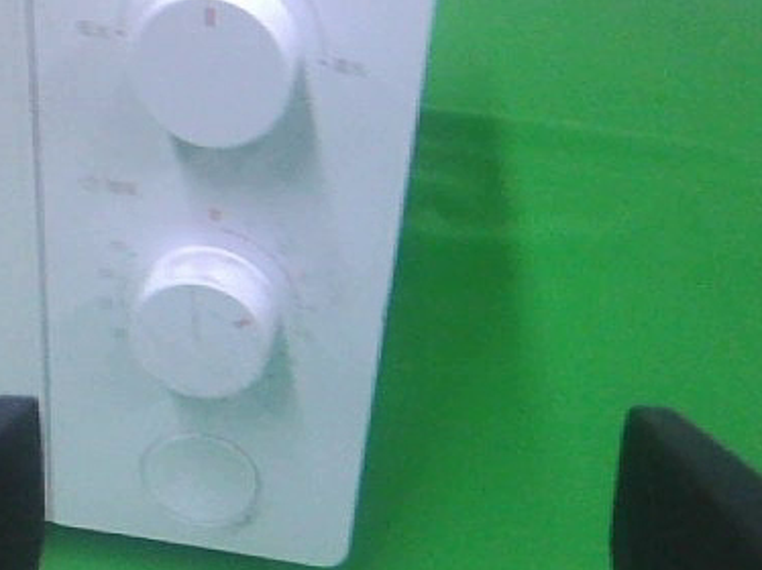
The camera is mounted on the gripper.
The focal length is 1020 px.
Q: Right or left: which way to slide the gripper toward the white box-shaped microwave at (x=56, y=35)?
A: left
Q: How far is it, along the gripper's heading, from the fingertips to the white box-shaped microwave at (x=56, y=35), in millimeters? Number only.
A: 144
